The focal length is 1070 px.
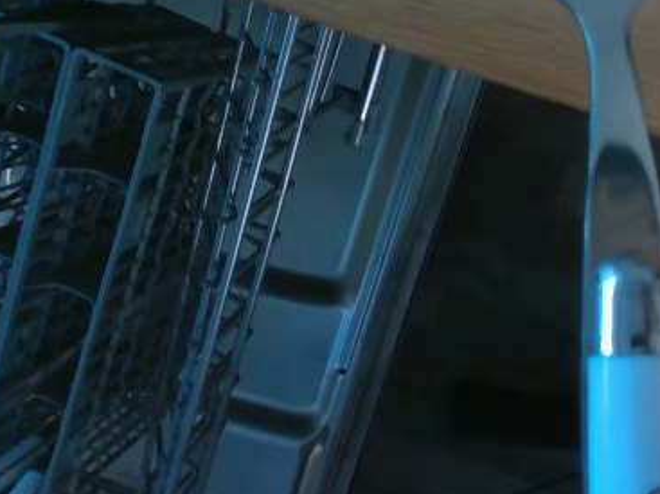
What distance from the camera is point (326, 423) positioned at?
998 millimetres

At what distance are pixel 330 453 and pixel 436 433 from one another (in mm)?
367

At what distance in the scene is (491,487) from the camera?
1350mm

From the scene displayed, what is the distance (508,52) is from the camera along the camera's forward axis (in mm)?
268

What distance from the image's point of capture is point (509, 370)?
1.302 metres

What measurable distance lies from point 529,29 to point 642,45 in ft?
0.092

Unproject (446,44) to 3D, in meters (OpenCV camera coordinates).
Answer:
(0.030, -0.052, 0.272)

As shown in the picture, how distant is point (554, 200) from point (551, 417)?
0.897 ft

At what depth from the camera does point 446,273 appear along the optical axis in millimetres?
1285

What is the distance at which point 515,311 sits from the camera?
50.39 inches

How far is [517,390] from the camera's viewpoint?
51.46 inches

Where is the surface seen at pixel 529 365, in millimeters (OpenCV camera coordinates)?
(241, 144, 1295)

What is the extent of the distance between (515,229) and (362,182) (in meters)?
0.379

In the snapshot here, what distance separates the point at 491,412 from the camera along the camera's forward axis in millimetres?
1323

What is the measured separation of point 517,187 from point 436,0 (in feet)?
3.227

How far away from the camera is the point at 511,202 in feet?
4.071

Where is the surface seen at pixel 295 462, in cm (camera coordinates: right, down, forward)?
(-3.1, 20.1, 101.6)
